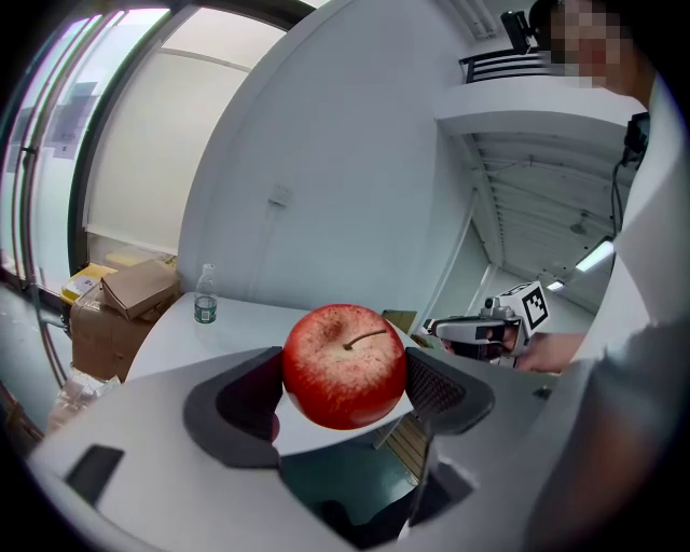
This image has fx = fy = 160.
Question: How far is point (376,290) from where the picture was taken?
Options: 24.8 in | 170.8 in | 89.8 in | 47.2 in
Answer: 47.2 in

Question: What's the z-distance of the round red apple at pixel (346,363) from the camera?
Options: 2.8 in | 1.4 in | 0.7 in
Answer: 2.8 in

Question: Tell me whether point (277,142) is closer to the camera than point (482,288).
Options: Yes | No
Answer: Yes

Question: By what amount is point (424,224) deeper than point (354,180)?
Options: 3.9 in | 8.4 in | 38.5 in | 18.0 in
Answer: 18.0 in

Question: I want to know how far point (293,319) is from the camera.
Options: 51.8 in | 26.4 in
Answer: 26.4 in

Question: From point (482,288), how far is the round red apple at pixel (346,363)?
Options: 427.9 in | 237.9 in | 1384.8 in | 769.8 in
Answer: 237.9 in

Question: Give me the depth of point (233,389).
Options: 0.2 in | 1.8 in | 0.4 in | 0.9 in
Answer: 1.8 in

